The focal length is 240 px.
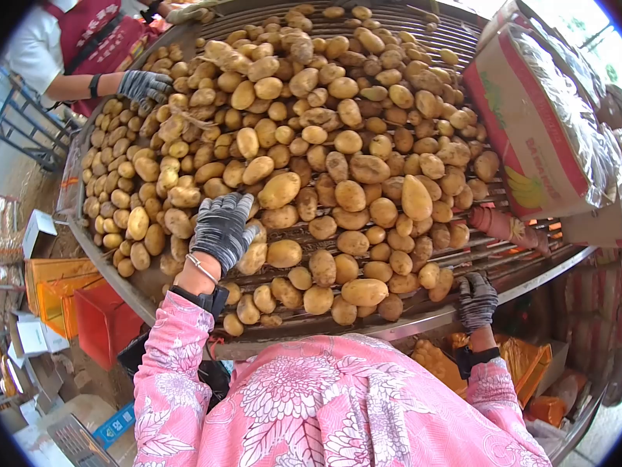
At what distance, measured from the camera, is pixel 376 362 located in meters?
0.23

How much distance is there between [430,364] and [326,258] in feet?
3.88

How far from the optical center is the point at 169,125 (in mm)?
377

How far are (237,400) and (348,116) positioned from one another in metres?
0.45

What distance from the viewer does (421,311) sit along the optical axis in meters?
0.41

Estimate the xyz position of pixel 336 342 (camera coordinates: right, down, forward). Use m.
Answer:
(0.033, 0.141, 0.285)

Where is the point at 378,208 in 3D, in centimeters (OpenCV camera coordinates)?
(11.5, -4.2, 39.3)

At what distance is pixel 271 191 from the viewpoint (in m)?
0.39

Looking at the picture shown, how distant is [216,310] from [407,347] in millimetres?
1242

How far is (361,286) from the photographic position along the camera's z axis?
0.37 m

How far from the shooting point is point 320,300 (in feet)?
1.29

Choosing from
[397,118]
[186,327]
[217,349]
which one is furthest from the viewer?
[397,118]

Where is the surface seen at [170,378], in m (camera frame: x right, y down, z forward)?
(-0.171, 0.173, 0.210)

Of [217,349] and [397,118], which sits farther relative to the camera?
[397,118]

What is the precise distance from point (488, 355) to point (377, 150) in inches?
16.84

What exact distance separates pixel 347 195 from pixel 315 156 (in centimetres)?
9.6

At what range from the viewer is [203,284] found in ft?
0.96

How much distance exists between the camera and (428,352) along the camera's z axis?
1085 mm

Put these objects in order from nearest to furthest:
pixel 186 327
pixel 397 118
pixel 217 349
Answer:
pixel 186 327 → pixel 217 349 → pixel 397 118

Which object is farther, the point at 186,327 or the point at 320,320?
the point at 320,320

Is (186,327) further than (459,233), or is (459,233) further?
(459,233)

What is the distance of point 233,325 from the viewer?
405mm

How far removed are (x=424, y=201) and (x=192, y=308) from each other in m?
0.39
